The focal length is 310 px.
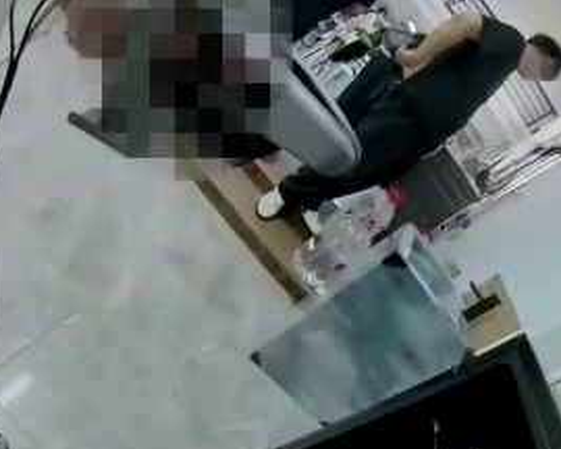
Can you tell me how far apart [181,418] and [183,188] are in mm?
1095

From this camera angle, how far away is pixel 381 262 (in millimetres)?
953

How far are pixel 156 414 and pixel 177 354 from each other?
23.3cm

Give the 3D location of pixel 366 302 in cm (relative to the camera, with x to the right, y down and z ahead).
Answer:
(27.5, 25.3, 100.2)

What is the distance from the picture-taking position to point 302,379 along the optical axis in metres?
1.211

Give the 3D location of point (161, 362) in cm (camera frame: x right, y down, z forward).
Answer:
(-43.8, 44.1, 107.4)

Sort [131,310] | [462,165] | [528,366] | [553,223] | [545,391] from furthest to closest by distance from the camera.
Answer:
[462,165] > [553,223] > [131,310] > [528,366] > [545,391]

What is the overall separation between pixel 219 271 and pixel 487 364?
4.378ft

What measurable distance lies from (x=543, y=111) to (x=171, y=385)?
6807mm

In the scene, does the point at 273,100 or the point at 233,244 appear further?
the point at 233,244

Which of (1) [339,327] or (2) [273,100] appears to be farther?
(1) [339,327]

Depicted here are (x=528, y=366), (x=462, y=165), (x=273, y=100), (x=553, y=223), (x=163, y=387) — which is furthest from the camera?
(x=462, y=165)

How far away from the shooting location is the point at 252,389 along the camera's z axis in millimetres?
1193

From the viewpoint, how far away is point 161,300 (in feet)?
4.078

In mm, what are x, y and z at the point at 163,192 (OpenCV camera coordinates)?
(-549, -160, 1603)

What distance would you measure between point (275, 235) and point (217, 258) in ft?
1.270

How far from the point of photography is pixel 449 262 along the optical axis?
1.966 m

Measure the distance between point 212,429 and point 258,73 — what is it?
1145mm

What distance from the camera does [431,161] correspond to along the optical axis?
2.033 m

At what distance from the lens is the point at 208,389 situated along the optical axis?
3.602 ft

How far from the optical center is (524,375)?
0.241 meters

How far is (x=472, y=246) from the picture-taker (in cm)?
197.1
